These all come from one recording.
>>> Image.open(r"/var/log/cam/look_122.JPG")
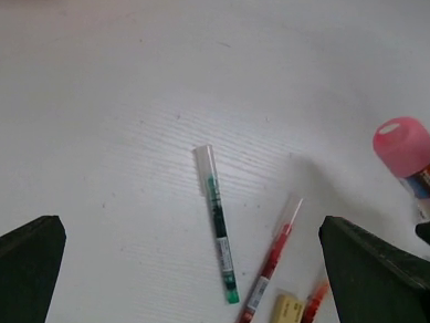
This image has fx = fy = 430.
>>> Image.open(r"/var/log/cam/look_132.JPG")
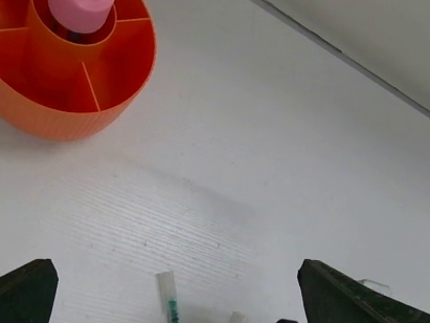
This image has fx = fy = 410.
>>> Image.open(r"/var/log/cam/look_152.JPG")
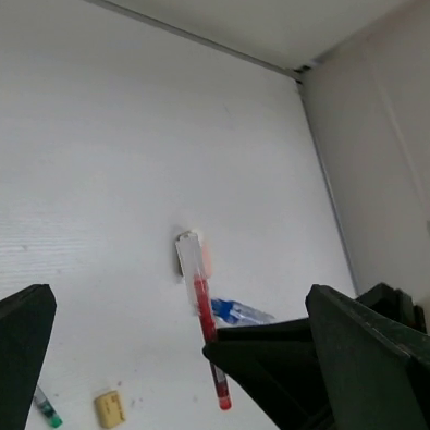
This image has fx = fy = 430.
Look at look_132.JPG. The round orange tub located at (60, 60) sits 238 mm from the gripper's fingertips.
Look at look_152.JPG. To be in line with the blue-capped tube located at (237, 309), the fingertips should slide 62 mm right.
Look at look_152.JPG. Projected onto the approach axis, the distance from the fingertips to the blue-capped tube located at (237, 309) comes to 214 mm.
